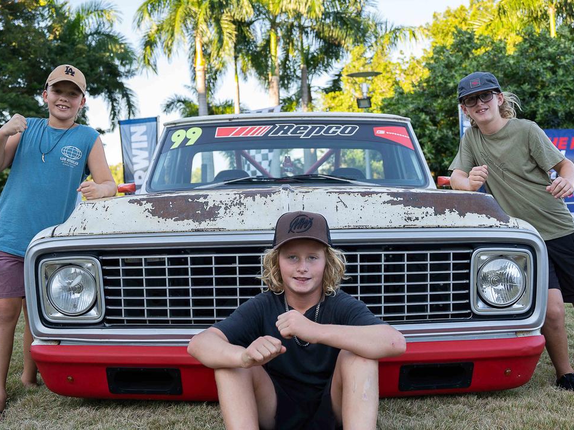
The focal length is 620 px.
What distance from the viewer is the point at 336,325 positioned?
2.20 metres

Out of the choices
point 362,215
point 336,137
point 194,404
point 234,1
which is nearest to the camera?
point 362,215

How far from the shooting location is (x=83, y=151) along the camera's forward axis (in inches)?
136

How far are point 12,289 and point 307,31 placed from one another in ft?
72.9

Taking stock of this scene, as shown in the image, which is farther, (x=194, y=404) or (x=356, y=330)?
(x=194, y=404)

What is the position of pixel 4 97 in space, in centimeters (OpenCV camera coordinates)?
(-909, -380, 2016)

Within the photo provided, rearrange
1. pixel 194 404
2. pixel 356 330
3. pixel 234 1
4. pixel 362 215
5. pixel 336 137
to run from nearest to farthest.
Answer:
pixel 356 330 < pixel 362 215 < pixel 194 404 < pixel 336 137 < pixel 234 1

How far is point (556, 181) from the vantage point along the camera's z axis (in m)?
3.23

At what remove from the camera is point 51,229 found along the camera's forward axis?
9.20 feet

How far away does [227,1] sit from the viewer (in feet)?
71.4

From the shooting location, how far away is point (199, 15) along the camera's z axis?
2172 cm

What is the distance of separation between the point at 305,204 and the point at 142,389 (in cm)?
109

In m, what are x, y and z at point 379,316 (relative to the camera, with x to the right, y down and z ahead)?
(0.40, 0.44, 2.68)

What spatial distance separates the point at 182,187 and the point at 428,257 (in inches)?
67.1

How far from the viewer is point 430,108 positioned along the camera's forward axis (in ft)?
60.6

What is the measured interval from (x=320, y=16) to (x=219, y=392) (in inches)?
841

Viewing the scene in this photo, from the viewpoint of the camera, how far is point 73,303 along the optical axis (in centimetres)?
275

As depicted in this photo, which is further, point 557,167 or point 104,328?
point 557,167

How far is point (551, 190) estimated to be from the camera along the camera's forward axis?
3.27 meters

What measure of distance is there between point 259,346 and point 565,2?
2687 centimetres

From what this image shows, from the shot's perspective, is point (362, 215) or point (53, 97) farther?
point (53, 97)

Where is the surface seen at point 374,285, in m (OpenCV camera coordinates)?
(0.38, 0.31, 2.68)

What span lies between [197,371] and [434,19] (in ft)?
92.1
